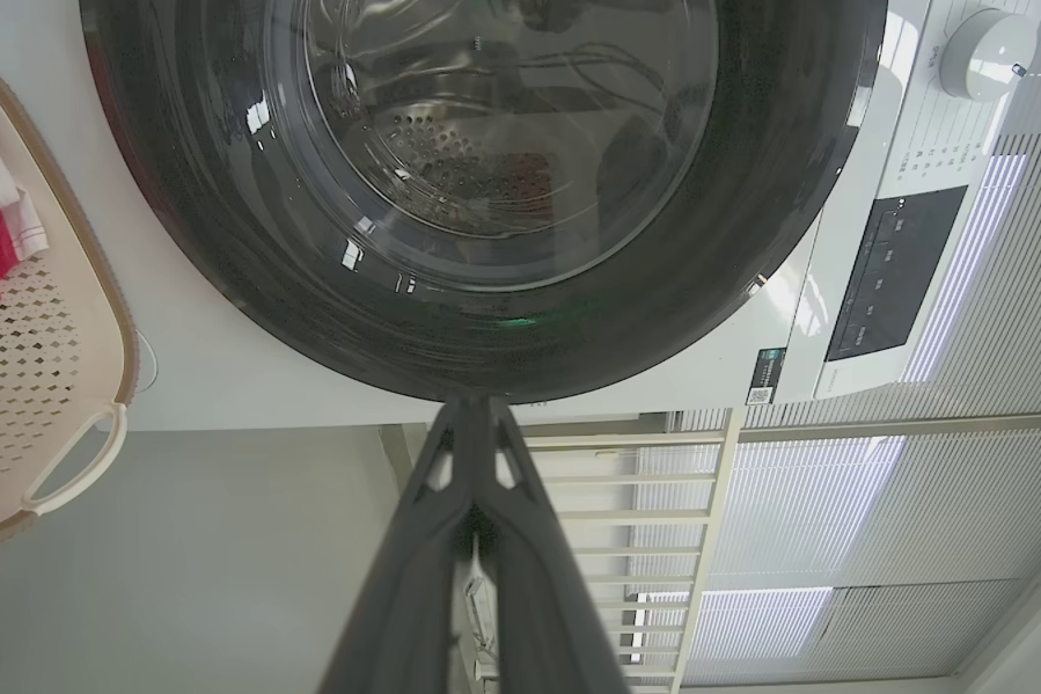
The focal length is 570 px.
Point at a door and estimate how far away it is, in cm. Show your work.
Pixel: (792, 144)
Edge pixels: (125, 156), (847, 156)
Size in pixels = 847 − 125 = 722 px
Actual size ≈ 47.7 cm
Depth = focal length × actual size ÷ size in pixels = 570 × 47.7 ÷ 722 = 37.7 cm
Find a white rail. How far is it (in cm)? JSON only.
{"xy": [727, 470], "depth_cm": 190.3}
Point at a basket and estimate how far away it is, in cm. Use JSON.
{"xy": [85, 316], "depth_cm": 47.1}
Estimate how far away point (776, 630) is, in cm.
273.5
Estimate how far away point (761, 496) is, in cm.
211.8
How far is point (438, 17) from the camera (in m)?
0.39
